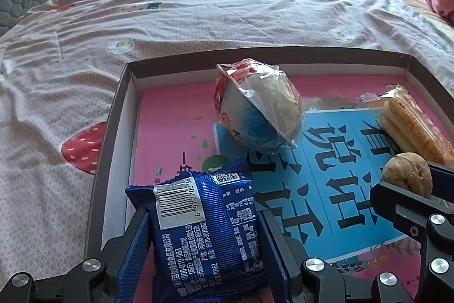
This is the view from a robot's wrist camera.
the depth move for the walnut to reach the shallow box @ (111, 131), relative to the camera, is farther
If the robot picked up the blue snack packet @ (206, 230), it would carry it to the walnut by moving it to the right in the frame.
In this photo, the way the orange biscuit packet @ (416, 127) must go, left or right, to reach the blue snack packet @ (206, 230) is left.
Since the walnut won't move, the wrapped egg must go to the right in the image to meet it.
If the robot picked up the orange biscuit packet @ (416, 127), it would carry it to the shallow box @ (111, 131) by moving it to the left in the frame.
